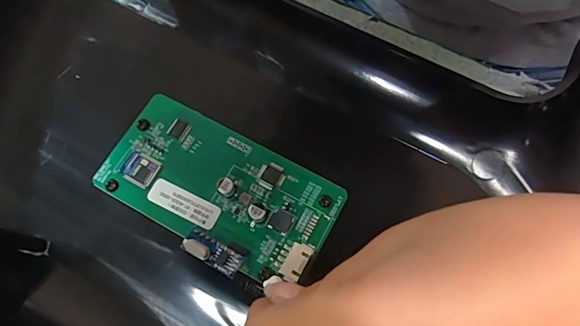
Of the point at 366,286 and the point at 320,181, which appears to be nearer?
the point at 366,286

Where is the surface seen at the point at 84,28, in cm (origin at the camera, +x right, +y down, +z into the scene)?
(-14.9, -9.7, 30.2)

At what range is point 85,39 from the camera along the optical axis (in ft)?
0.997

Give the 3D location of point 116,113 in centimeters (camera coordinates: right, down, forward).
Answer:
(-13.5, -3.9, 32.5)

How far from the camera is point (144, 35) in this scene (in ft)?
1.080

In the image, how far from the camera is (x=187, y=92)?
35.3cm

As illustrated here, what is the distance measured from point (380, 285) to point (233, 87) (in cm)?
29.6

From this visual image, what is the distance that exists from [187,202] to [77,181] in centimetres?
18.2

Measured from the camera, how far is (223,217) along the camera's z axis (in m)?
0.164

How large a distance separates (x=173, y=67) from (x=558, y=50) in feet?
1.104

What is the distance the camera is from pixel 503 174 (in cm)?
17.2

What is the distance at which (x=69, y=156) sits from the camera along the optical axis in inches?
11.97

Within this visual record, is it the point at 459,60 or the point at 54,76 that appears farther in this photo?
the point at 54,76

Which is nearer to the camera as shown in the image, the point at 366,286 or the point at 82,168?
the point at 366,286

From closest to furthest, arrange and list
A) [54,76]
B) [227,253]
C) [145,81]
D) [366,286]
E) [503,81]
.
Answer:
[366,286]
[227,253]
[503,81]
[54,76]
[145,81]

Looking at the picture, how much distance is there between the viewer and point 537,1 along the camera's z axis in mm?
252

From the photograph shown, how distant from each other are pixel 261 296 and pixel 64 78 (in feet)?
0.777

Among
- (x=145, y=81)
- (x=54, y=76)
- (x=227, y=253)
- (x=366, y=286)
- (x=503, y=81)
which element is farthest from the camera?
(x=145, y=81)

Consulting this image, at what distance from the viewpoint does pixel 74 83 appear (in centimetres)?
30.2

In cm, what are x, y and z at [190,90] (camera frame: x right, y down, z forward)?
(-8.5, -6.1, 35.4)

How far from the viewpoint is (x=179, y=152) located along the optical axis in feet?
0.567

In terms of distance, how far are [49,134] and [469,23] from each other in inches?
13.72
